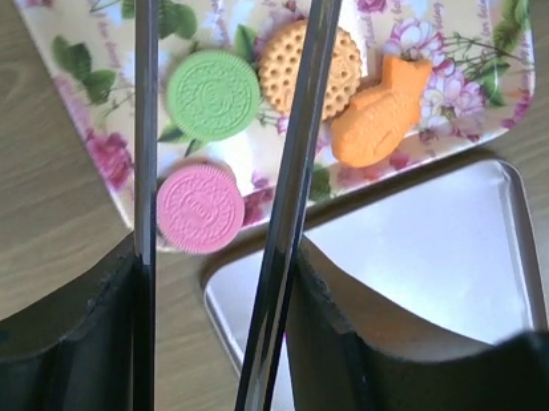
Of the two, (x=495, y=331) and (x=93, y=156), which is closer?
(x=93, y=156)

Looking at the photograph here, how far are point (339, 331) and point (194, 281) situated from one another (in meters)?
0.224

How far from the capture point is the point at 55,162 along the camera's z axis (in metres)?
0.250

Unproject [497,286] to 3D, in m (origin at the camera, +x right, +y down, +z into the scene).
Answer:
(0.136, 0.049, 0.335)

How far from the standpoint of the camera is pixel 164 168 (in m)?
0.259

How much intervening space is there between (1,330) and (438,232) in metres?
0.269

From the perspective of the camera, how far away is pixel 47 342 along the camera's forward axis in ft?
0.226

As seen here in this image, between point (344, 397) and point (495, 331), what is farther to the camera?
point (495, 331)

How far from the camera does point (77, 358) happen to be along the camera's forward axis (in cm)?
7.1

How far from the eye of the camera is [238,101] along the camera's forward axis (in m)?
0.243

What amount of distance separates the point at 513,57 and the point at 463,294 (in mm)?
145

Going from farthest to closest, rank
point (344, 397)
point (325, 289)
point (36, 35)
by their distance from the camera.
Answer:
point (36, 35) > point (325, 289) > point (344, 397)

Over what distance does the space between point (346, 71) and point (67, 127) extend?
0.136 meters

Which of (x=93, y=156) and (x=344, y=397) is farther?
(x=93, y=156)

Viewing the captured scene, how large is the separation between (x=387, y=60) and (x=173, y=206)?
0.124m

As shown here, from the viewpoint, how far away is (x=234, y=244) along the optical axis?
288mm

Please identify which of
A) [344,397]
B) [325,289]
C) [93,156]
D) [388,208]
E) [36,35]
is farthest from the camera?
[388,208]

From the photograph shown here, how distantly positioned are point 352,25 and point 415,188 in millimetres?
96

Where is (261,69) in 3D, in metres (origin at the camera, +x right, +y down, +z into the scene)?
(-0.006, -0.063, 0.238)

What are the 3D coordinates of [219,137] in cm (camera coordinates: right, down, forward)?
(-2.7, -3.3, 24.9)

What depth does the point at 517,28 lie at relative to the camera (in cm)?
25.2

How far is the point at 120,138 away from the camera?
0.247 meters

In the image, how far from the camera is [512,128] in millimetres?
292
